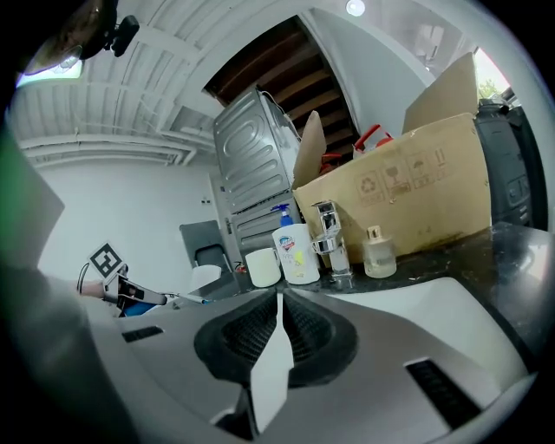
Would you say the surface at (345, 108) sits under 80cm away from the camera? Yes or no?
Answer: no
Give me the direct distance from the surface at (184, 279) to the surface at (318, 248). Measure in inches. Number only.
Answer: 90.2
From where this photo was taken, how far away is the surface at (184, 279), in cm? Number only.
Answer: 168.1
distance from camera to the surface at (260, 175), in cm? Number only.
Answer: 74.6
